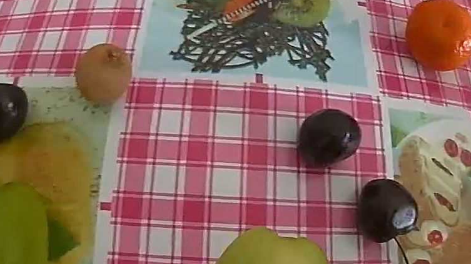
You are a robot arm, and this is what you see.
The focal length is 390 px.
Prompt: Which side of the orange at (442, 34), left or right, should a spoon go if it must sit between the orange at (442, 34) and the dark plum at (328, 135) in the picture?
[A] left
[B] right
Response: A

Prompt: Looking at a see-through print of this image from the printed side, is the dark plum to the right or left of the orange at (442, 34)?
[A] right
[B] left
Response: B

